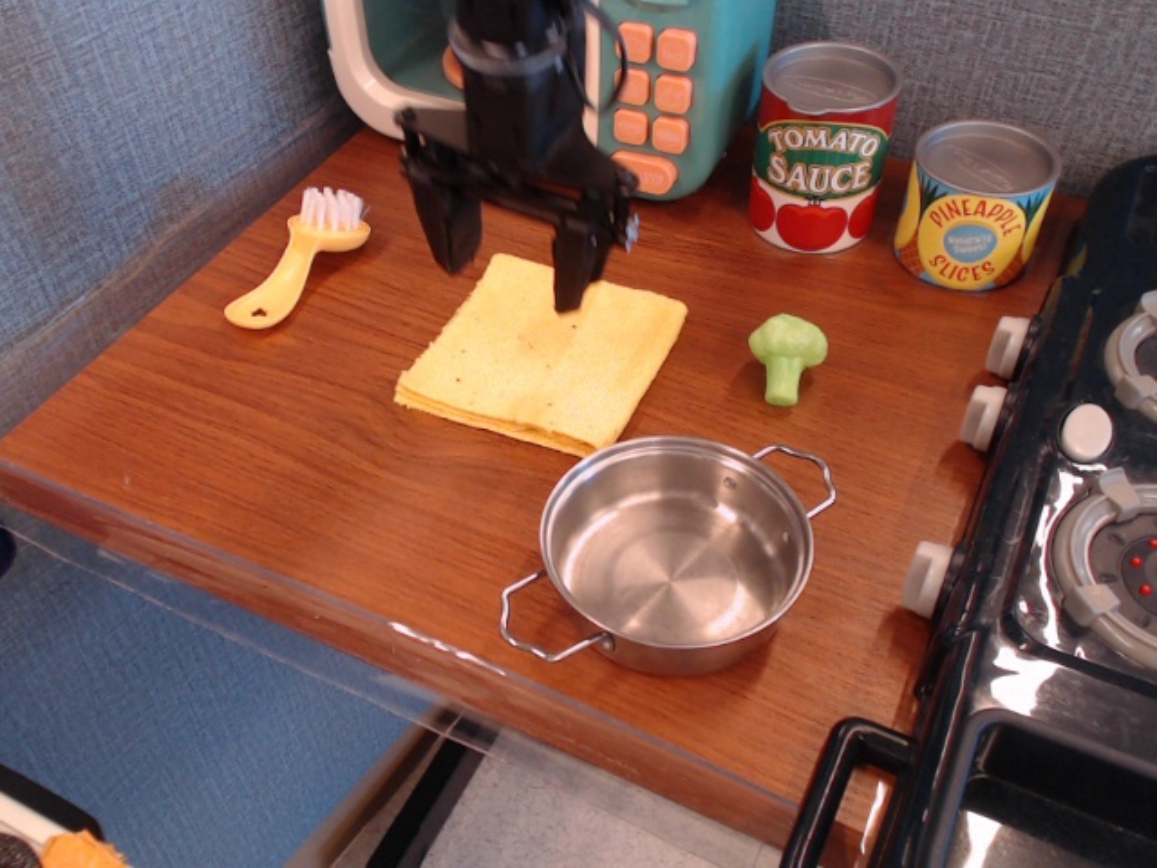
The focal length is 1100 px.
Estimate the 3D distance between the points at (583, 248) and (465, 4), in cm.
9.7
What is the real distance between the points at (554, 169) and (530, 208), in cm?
2.6
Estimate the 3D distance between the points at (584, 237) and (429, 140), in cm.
7.9
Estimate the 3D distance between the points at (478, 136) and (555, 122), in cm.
3.0
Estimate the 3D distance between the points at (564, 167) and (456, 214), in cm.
6.4
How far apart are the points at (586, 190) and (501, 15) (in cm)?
7.5
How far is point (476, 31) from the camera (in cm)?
37.3
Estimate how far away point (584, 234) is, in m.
0.412
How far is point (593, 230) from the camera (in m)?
0.415
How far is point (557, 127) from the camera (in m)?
0.415
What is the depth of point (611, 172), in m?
0.406
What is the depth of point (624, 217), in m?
0.416
